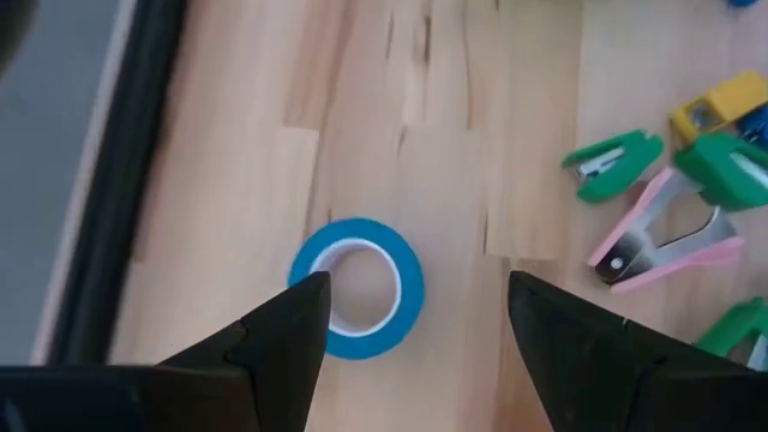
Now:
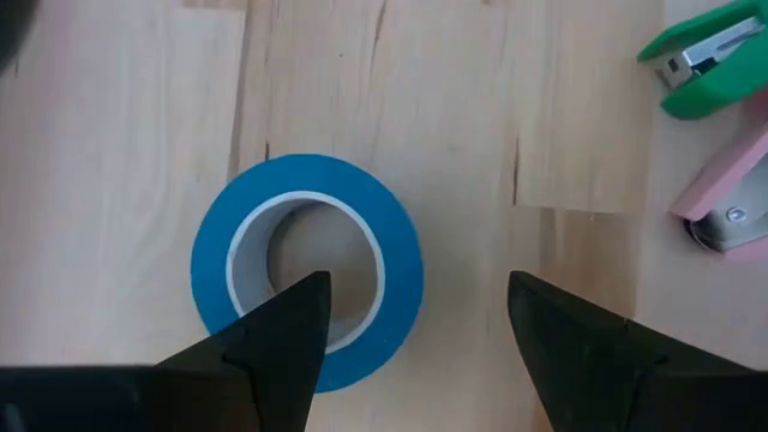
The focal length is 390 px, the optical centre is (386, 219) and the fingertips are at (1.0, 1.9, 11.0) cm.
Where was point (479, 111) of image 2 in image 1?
[463, 194]
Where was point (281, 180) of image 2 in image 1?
[338, 233]
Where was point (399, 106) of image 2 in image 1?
[413, 190]
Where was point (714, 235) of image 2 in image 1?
[605, 275]
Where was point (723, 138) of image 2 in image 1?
[615, 216]
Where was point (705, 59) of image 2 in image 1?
[593, 170]
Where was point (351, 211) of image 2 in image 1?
[381, 250]
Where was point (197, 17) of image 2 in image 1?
[289, 132]
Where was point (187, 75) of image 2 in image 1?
[281, 168]
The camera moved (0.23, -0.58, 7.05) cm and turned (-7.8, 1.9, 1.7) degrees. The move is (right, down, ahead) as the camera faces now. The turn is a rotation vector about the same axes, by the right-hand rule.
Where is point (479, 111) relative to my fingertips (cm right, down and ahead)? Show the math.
In image 1: (463, 194)
Lens distortion: small
With the camera's turn undone = (463, 194) rotated by (7.8, -1.9, -1.7) degrees = (449, 138)
Shift in x = 449 − 479 = -30 px
Pixels from centre = 449 − 386 = 63 px
Depth = (focal length × move right − pixels from centre × move ahead) / shift = (390 × 0.23 − 63 × 7.05) / (-30) = (89.7 − 444.15) / (-30) = -354.45 / (-30) = 11.8 cm
Right of the camera = (x − centre x) × depth / focal length = (479 − 386) × 11.8 / 390 = 2.8 cm
Down from the camera = (y − centre y) × depth / focal length = (111 − 219) × 11.8 / 390 = -3.3 cm
From the fingertips = (right, down, depth) − fingertips = (2.8, -3.3, 11.8) − (1.0, 1.9, 11.0) = (1.8, -5.2, 0.8) cm
If I closed now, would that point be between the fingertips? no
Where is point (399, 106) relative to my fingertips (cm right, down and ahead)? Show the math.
In image 1: (413, 190)
Lens distortion: small
With the camera's turn undone = (413, 190) rotated by (7.8, -1.9, -1.7) degrees = (399, 135)
Shift in y = 135 − 106 = 29 px
Pixels from centre = 135 − 219 = -84 px
Depth = (focal length × move down − pixels from centre × move ahead) / shift = (390 × (-0.58) − (-84) × 7.05) / 29 = (-226.2 − (-592.2)) / 29 = 366 / 29 = 12.6 cm
Right of the camera = (x − centre x) × depth / focal length = (399 − 386) × 12.6 / 390 = 0.4 cm
Down from the camera = (y − centre y) × depth / focal length = (106 − 219) × 12.6 / 390 = -3.7 cm
From the fingertips = (right, down, depth) − fingertips = (0.4, -3.7, 12.6) − (1.0, 1.9, 11.0) = (-0.6, -5.6, 1.6) cm
If I closed now, would that point be between the fingertips? no
